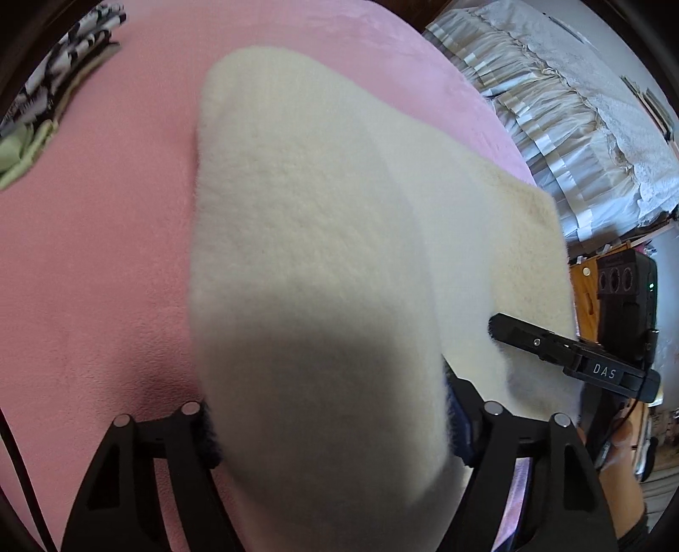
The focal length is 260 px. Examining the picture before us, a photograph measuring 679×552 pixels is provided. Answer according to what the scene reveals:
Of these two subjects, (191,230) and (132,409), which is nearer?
(132,409)

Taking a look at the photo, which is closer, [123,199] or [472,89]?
[123,199]

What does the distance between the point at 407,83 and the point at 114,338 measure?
0.437 m

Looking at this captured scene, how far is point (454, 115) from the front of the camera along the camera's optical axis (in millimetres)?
310

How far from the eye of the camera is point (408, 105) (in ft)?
0.852

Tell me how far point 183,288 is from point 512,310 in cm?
22.2

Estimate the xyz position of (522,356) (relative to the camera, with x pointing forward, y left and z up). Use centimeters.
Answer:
(15.1, -13.3, -4.9)

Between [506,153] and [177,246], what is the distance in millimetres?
506

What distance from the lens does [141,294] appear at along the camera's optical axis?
10.0cm

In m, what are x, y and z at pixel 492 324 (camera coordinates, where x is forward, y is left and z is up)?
(0.161, -0.110, -0.025)

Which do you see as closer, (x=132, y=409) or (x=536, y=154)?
(x=132, y=409)

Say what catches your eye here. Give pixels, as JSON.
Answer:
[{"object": "pink fleece bed cover", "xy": [106, 263]}, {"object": "thick cream-white fleece garment", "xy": [306, 263]}, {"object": "pale green fabric", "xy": [21, 157]}]

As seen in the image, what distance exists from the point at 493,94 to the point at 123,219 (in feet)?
4.256

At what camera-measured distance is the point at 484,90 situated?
30.04 inches

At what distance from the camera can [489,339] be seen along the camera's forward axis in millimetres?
161

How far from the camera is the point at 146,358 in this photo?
0.094 metres

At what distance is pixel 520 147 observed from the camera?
0.740 metres

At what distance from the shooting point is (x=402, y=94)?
267mm
